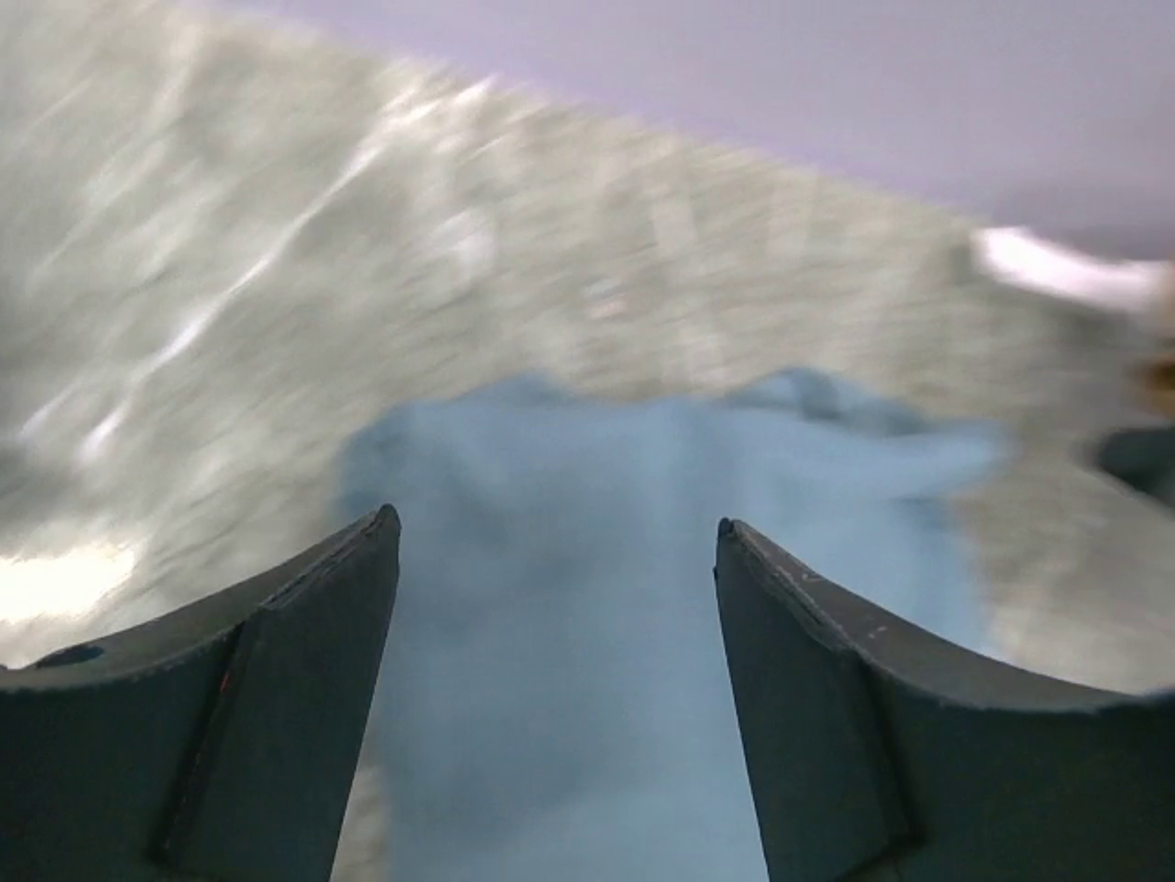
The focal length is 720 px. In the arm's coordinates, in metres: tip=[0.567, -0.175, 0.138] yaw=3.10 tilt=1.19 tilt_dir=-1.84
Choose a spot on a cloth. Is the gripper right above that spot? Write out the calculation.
Cloth: at (557, 724)
Spot straight below the gripper: (404, 567)
Offset right in the picture: about 0.061 m
Offset up in the picture: about -0.054 m
Picture right, in the arm's axes = (cos(yaw), sin(yaw)) = (cos(3.10), sin(3.10)) = (-0.999, 0.042)
Picture up, in the arm's axes = (-sin(yaw), cos(yaw)) = (-0.042, -0.999)
Move = offset right * picture right + offset up * picture up = 0.061 * (-0.999, 0.042) + (-0.054) * (-0.042, -0.999) = (-0.059, 0.057) m
Target = tip + move = (0.567, -0.175) + (-0.059, 0.057) = (0.508, -0.118) m
Length of the move = sqrt((-0.059)^2 + 0.057^2) = 0.082 m
Lined up (within 0.02 m)? 0.082 >= 0.02, so no
